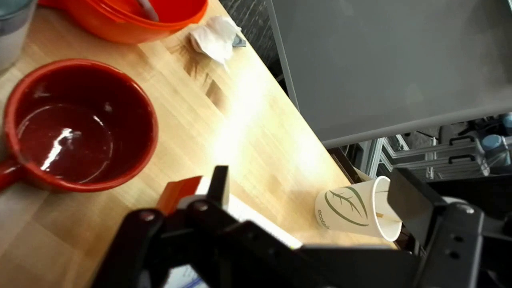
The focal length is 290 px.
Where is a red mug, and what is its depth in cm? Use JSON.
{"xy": [81, 126], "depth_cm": 26.2}
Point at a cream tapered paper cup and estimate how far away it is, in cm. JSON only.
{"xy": [349, 206], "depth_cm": 42.5}
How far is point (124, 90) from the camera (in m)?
0.229
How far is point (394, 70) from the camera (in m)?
1.294
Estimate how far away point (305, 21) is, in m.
1.618
